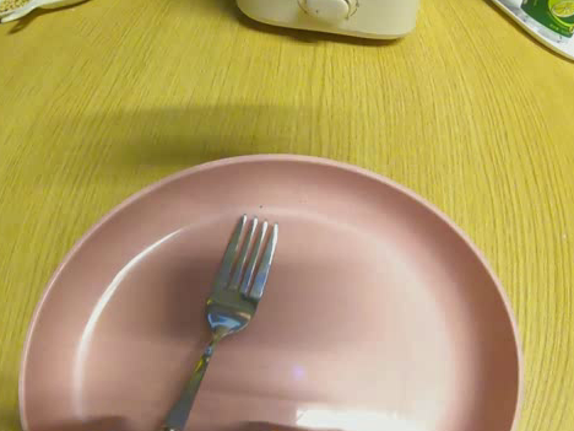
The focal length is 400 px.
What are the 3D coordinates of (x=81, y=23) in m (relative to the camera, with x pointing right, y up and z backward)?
(-0.163, 0.208, -0.289)

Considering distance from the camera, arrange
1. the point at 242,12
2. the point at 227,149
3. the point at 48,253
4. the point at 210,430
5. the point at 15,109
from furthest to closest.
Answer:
the point at 242,12, the point at 15,109, the point at 227,149, the point at 48,253, the point at 210,430

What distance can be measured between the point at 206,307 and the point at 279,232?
0.050m

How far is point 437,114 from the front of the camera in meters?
0.233

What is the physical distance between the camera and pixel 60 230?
7.37 inches

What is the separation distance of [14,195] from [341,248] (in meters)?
0.186

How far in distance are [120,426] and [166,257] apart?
8.7 centimetres

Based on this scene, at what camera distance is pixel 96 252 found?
153 millimetres

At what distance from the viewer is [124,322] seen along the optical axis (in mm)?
155

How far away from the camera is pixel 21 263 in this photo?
0.176 m

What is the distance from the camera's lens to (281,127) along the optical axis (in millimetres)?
222

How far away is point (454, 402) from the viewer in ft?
0.481

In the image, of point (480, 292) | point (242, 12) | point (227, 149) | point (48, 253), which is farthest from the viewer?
point (242, 12)

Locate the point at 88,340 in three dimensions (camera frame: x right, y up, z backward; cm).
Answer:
(-8.3, -5.9, -14.7)

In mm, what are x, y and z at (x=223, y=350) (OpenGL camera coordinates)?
(-25, -63, -155)

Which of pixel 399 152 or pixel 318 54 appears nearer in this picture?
pixel 399 152

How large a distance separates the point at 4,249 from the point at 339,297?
0.582ft

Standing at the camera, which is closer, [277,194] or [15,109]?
[277,194]

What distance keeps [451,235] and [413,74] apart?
0.146 meters

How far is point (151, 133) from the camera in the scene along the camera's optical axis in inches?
8.64

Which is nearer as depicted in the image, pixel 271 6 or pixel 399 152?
pixel 399 152

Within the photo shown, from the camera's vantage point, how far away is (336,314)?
16.6cm

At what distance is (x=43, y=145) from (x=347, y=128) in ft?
0.600
